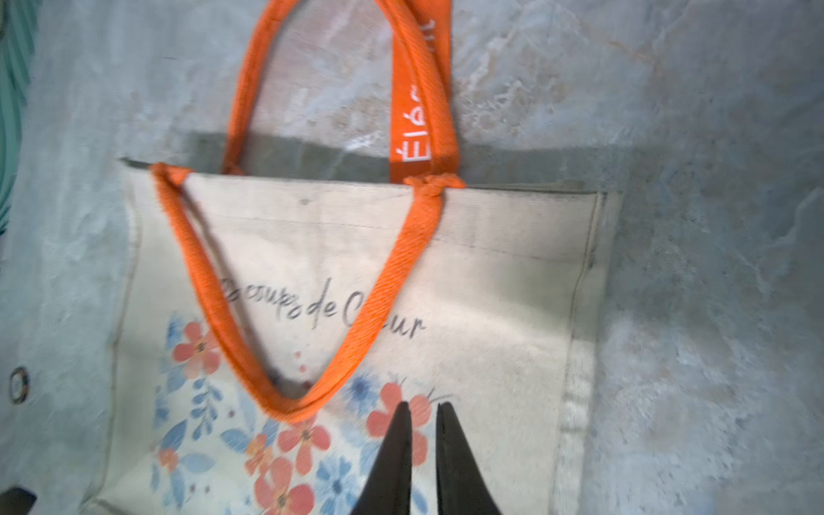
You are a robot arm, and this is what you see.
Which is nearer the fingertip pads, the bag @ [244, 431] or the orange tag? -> The orange tag
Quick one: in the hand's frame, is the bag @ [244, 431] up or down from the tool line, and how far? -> Down by 11.5 cm
